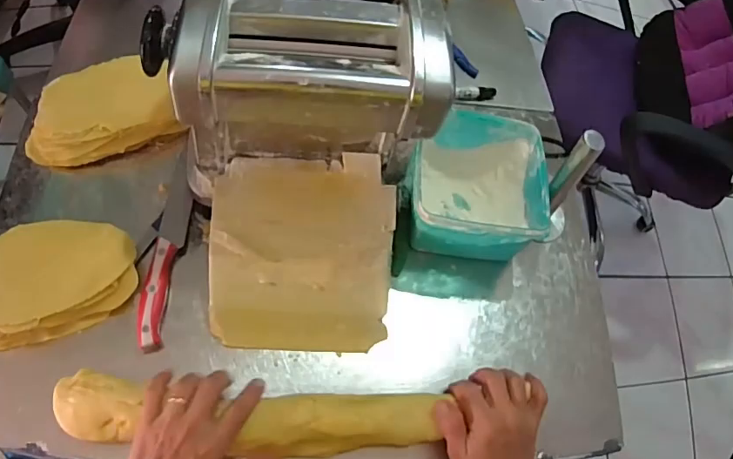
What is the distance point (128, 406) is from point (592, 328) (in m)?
0.479

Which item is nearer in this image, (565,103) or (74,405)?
(74,405)

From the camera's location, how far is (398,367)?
20.04 inches

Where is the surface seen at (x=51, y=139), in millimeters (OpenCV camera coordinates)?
(-348, -98, 516)

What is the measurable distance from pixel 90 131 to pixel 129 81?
7.5cm

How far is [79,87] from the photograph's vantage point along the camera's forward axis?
53.1cm

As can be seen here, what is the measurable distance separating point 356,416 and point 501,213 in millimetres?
279

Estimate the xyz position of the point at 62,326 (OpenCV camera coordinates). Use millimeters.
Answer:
(-293, 97, 455)

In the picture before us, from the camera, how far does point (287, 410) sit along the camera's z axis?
16.36 inches

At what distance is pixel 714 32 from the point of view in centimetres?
95.9

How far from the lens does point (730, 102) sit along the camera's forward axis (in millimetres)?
832

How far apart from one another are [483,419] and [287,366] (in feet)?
0.619

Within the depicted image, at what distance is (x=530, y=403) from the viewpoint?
46.7 cm

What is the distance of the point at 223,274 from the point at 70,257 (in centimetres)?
15.1

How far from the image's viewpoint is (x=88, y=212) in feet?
1.698

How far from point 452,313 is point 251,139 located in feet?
0.883

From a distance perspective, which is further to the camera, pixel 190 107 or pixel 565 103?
pixel 565 103

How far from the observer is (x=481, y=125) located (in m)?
0.570

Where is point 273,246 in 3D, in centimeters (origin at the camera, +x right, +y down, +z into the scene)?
(-8.6, 1.6, 49.5)

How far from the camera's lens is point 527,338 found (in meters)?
0.540
